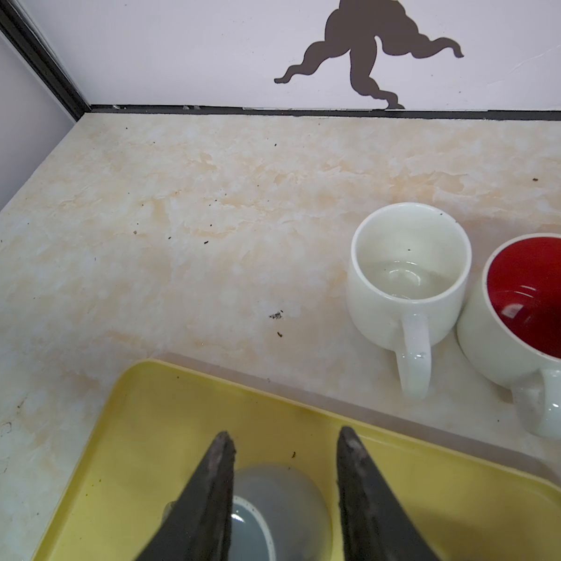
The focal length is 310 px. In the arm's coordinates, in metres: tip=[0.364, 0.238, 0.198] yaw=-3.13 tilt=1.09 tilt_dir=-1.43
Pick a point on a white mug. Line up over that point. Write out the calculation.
White mug: at (555, 318)
Spot straight below the gripper: (341, 483)
Gap right in the picture ~ 0.183 m
Gap up in the picture ~ 0.104 m
Picture right, in the arm's axes = (cos(yaw), sin(yaw)) = (cos(-3.13), sin(-3.13)) = (-1.000, -0.012)
Picture up, in the arm's axes = (-sin(yaw), cos(yaw)) = (0.012, -1.000)
Move = gap right * picture right + gap up * picture up = 0.183 * (-1.000, -0.012) + 0.104 * (0.012, -1.000) = (-0.182, -0.106) m
New position = tip + move = (0.364, 0.238) + (-0.182, -0.106) = (0.182, 0.132) m
Distance to move = sqrt((-0.182)**2 + (-0.106)**2) = 0.211 m
Lined up already (within 0.02 m)? 0.211 >= 0.02, so no
